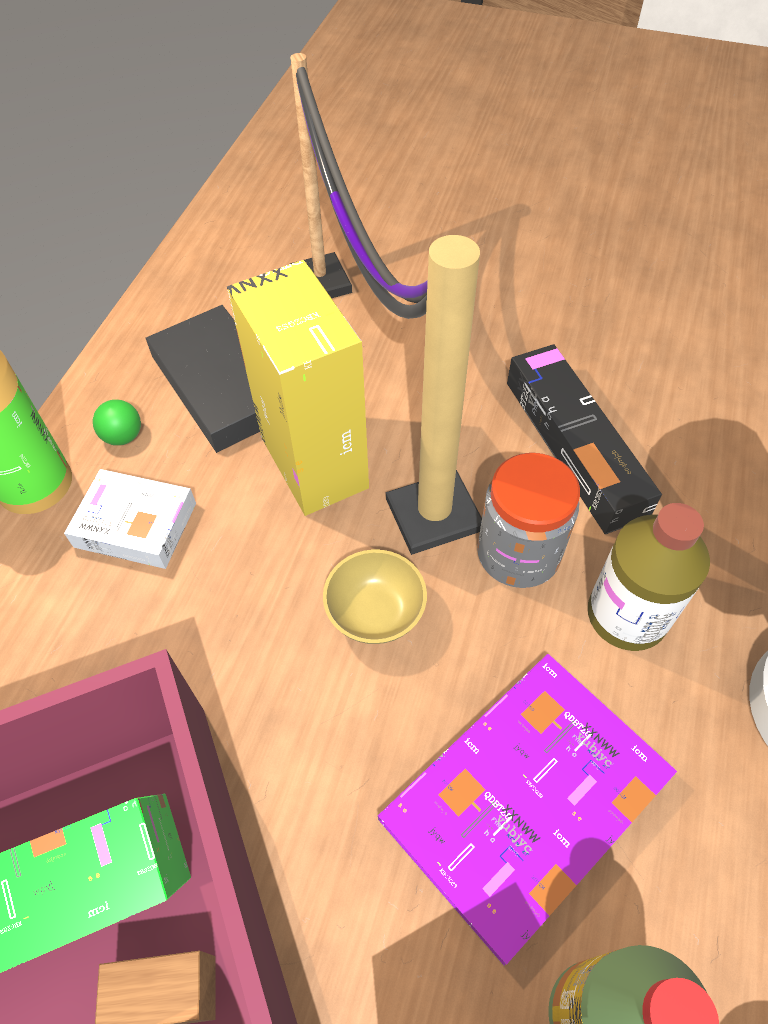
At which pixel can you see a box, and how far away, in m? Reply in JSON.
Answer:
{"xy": [304, 383], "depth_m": 0.567}

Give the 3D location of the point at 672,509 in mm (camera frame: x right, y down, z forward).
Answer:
(195, -2, 534)

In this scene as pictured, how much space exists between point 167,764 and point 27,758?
0.319 ft

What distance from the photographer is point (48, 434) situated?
26.79 inches

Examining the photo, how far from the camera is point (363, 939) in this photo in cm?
52.2

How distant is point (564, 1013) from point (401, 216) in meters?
0.80

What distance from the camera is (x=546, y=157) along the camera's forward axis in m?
0.99

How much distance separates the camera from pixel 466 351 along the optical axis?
0.52 meters

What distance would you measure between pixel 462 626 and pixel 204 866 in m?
0.26

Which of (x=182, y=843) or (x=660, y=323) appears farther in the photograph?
(x=660, y=323)

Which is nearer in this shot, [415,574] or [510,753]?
[510,753]

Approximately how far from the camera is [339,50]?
1131 millimetres

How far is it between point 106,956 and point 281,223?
0.75m

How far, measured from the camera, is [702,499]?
70.7cm

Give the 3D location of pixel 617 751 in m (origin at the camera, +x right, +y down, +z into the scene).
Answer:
(0.170, 0.174, 0.573)

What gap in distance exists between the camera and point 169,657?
509 mm

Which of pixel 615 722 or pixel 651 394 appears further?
pixel 651 394

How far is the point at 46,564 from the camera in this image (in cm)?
67.9

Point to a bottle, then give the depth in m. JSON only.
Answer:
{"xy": [649, 577], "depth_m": 0.546}
